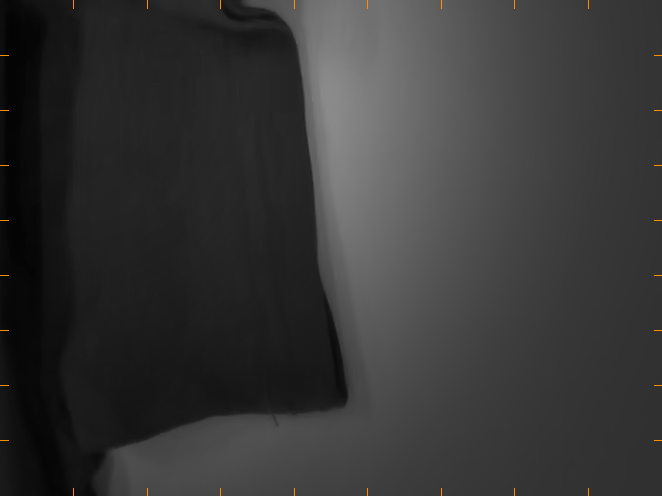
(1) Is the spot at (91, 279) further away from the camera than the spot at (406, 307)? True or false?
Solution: True
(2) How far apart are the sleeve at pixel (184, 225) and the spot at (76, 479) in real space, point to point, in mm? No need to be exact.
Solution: 87
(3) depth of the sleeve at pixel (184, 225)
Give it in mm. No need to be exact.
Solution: 221
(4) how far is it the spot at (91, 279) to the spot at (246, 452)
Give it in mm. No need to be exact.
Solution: 63
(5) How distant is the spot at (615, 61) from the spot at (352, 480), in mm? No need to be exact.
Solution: 119
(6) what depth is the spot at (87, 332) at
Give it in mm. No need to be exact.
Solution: 241
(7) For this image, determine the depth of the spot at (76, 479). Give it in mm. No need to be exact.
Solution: 255
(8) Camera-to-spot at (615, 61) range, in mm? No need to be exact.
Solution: 169
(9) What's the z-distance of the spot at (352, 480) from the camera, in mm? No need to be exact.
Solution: 220
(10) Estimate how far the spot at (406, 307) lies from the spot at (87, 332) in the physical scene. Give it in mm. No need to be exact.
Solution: 93
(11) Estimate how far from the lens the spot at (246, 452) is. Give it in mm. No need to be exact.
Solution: 233
